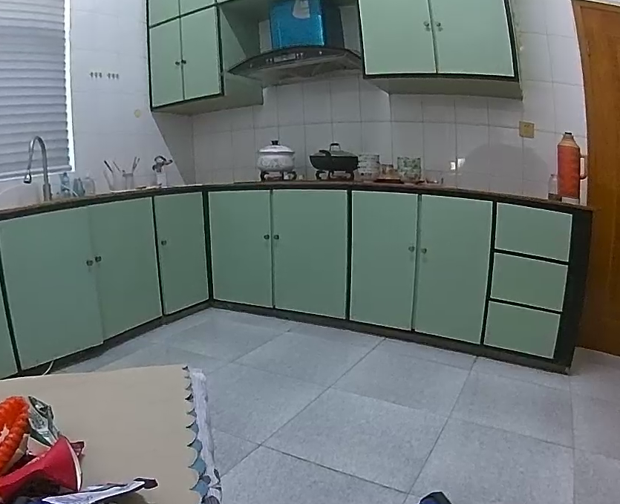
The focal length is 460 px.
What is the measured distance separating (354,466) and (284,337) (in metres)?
1.150

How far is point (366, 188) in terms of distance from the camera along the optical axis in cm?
227.5

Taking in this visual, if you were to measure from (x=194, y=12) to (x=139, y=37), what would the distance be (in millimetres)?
462

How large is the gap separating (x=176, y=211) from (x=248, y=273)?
0.559 meters

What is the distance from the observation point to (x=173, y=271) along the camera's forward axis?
2547mm

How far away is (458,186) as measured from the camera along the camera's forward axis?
257.0 cm

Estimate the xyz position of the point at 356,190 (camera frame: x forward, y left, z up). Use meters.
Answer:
(2.302, -0.235, 0.316)

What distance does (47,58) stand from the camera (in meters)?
2.251

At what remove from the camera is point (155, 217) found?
7.869 ft

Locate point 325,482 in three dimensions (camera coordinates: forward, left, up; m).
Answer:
(1.138, -0.058, -0.621)

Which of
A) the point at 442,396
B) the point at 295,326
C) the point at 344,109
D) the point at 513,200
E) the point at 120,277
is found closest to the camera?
the point at 442,396

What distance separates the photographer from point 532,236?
1.913 meters

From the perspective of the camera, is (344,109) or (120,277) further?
(344,109)

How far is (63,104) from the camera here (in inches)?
93.79

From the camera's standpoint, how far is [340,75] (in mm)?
2803

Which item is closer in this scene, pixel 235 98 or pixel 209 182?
pixel 235 98

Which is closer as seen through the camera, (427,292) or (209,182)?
(427,292)

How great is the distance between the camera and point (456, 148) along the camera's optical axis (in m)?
2.547

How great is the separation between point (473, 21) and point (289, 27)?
1113mm

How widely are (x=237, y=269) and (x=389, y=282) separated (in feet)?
3.092

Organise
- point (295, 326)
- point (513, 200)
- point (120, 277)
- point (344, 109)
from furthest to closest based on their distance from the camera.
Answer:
point (344, 109), point (295, 326), point (120, 277), point (513, 200)

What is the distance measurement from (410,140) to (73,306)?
206.9cm

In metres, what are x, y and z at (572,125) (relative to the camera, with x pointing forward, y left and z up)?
(2.203, -1.472, 0.796)
